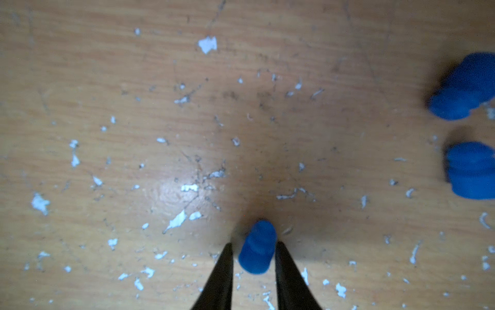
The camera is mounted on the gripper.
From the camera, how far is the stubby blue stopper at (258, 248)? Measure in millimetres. 83
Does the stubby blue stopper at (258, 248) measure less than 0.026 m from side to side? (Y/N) Y
